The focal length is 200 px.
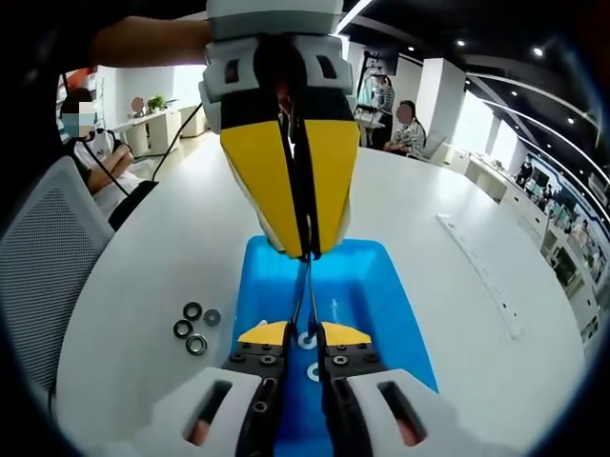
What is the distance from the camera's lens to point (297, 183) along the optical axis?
67 mm

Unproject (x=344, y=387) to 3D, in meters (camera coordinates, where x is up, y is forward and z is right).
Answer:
(-0.053, 0.053, 0.013)

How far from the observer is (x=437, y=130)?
2.988 metres

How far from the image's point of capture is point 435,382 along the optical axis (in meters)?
0.079

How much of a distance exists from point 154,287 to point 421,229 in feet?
1.282

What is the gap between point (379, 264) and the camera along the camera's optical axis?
0.173 m

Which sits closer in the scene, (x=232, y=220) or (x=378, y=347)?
(x=378, y=347)

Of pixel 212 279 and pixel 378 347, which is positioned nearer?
pixel 378 347

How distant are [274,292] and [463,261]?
0.983ft

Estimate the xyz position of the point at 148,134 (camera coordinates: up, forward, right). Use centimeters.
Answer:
(165.2, 230.5, -266.1)

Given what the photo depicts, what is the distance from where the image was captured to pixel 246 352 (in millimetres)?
72

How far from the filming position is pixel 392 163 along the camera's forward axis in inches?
23.61

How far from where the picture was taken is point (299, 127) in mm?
67

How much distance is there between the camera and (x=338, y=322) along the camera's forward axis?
166 mm

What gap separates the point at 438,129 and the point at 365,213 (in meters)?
4.174

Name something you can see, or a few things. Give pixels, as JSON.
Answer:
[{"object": "washer", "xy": [306, 340]}, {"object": "tweezers", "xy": [314, 297]}]

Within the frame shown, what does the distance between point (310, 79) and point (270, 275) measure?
0.531ft
